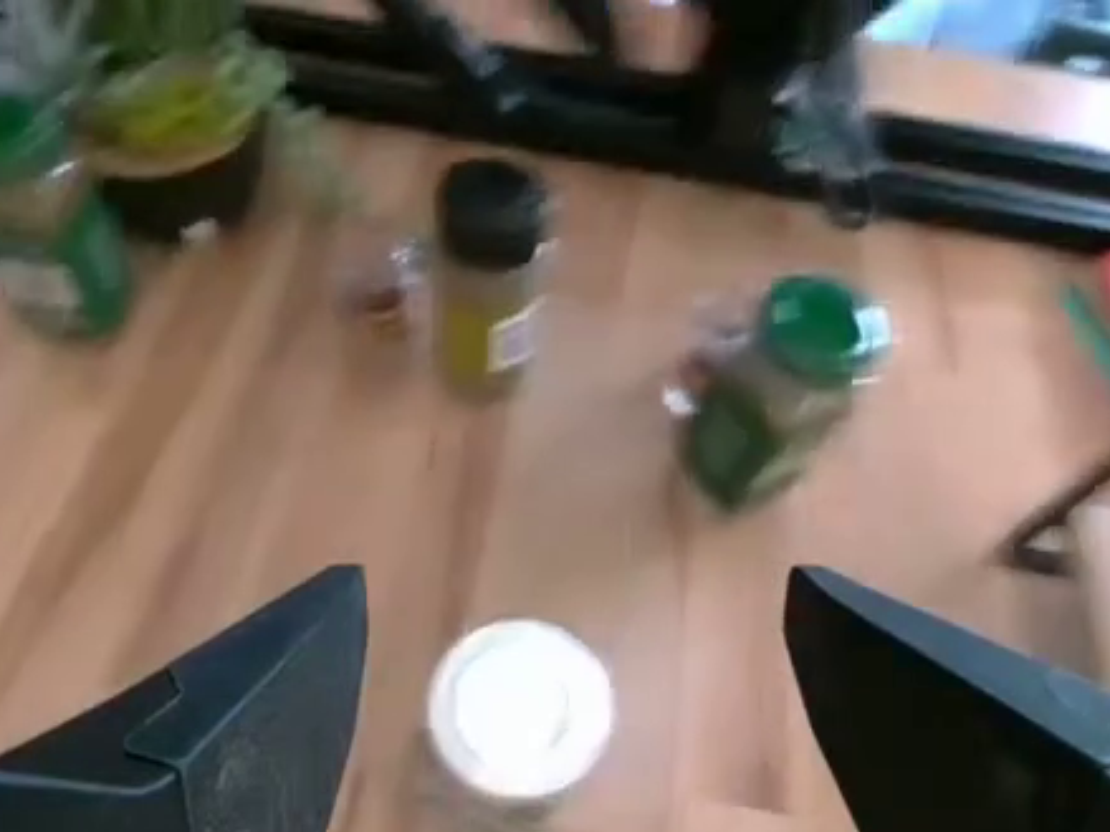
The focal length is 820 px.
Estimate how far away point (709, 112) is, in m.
0.453
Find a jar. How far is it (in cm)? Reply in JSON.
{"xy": [36, 218], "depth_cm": 32.0}
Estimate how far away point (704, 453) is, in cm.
34.3
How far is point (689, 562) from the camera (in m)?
0.348
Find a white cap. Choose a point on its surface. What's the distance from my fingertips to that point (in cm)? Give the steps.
Where the fingertips would meet: pixel (583, 600), depth ≈ 10.9 cm
White cap: pixel (519, 704), depth ≈ 20.4 cm
Forward = object depth - fingertip depth = 20.4 - 10.9 = 9.5 cm
Right of the fingertips ≈ -0.7 cm
Down from the fingertips ≈ 4.2 cm
Straight-line distance = √(forward² + right² + down²) = √(9.5² + (-0.7)² + 4.2²) = 10.4 cm
